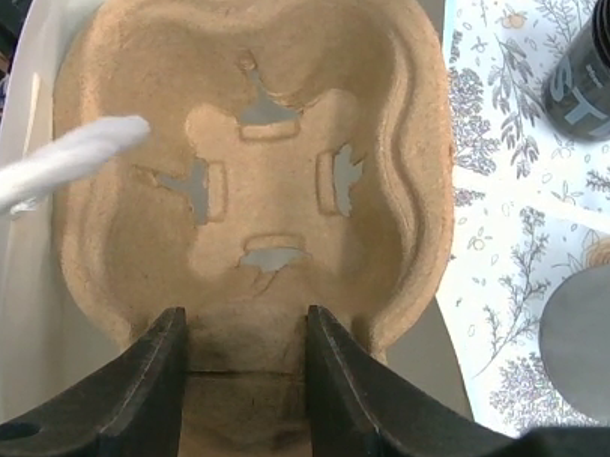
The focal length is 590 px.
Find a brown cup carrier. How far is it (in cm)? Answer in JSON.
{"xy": [263, 66], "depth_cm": 16.8}
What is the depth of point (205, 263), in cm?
18.4
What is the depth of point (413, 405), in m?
0.09
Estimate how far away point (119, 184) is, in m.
0.16
